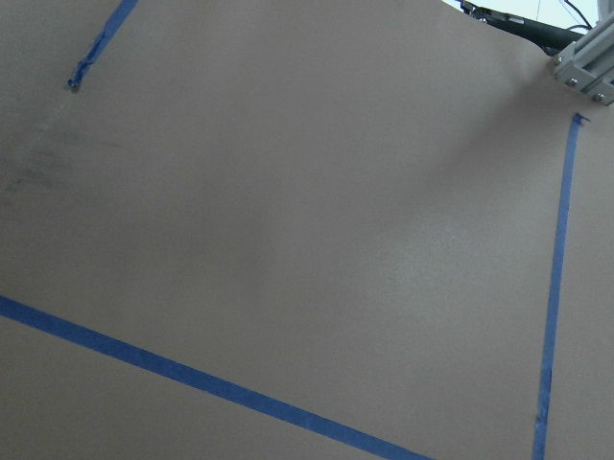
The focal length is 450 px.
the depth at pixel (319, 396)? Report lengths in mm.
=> 283 millimetres or so.
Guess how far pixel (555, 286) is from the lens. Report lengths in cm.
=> 35.8 centimetres, roughly.
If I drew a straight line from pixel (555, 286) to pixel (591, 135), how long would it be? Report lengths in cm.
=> It comes to 16.9 centimetres.
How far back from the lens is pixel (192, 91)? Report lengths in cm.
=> Approximately 33.1 centimetres.
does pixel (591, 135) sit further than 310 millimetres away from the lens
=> yes
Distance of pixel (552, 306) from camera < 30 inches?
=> yes
